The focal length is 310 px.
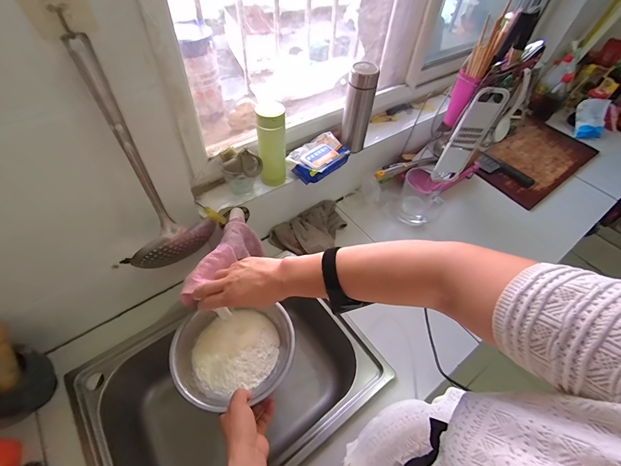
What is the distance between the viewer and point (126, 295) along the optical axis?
67.4 centimetres

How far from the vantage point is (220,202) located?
0.72 m

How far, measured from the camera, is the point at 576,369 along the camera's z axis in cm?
20.7

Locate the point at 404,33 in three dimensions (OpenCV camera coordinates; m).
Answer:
(0.265, -0.562, 0.868)

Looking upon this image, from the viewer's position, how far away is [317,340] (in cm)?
85.5

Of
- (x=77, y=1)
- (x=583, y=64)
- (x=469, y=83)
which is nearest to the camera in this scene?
(x=77, y=1)

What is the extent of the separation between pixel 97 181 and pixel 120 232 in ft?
0.39

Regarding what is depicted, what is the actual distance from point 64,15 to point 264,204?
607mm

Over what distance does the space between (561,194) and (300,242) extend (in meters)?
0.99

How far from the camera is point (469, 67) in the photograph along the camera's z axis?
2.297ft

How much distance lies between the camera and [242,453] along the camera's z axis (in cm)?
39.8

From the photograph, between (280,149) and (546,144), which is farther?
(546,144)

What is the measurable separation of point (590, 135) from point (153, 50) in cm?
195.0

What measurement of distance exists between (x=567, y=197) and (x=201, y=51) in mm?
1278

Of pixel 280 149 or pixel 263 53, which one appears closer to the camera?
pixel 280 149

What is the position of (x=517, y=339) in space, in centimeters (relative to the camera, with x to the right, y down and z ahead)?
(16.1, 8.3, 24.0)

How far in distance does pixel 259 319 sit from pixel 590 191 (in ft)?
4.23

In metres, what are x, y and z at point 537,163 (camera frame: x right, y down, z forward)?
(0.913, -0.281, 1.240)

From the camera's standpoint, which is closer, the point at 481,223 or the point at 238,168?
the point at 238,168

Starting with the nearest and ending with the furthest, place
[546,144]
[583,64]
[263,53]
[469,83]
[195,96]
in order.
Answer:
1. [469,83]
2. [195,96]
3. [263,53]
4. [546,144]
5. [583,64]

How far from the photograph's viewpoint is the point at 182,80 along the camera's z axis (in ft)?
1.77

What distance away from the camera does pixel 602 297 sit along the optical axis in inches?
8.10

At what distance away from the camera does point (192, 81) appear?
788 mm
